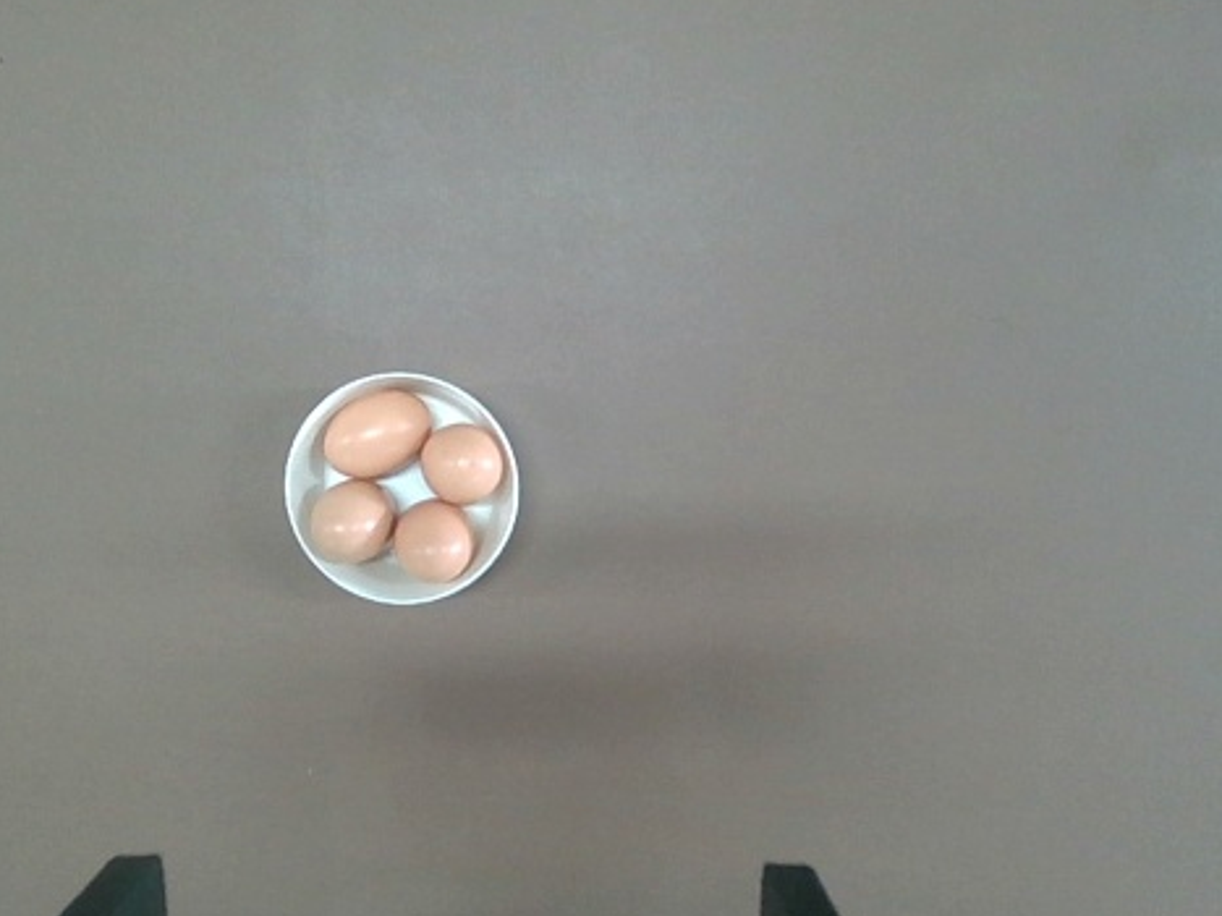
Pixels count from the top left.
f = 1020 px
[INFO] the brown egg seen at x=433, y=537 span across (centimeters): 3.9
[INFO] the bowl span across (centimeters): 11.9
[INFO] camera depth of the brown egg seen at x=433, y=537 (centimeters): 51.6
